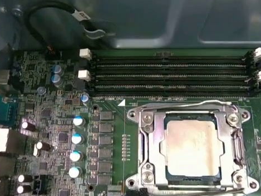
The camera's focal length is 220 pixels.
[INFO] real distance the spot at pixel column 45, row 32 to the dark green motherboard at column 109, row 144: 10.7 centimetres
[INFO] distance between the thin silvery cpu cover at column 150, row 144 and the pale silver-grey square cpu at column 191, row 146: 3.1 centimetres
[INFO] the spot at pixel column 45, row 32 distance to camera: 18.5 centimetres
[INFO] the dark green motherboard at column 109, row 144 z distance from camera: 17.6 centimetres
[INFO] the thin silvery cpu cover at column 150, row 144 depth (from camera): 17.4 centimetres
[INFO] the spot at pixel column 201, row 61 z-depth: 19.8 centimetres
[INFO] the pale silver-grey square cpu at column 191, row 146 z distance from camera: 17.1 centimetres
[INFO] depth reading for the spot at pixel column 42, row 153: 17.9 centimetres
